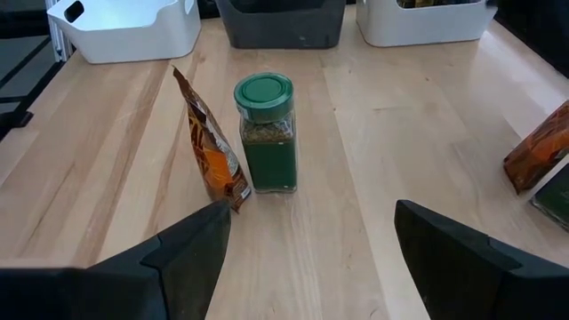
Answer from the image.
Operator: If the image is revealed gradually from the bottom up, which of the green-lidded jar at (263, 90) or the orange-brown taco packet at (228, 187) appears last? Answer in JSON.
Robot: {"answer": "the green-lidded jar"}
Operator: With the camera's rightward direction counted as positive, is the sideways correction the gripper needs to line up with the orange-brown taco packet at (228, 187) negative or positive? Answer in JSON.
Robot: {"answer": "negative"}
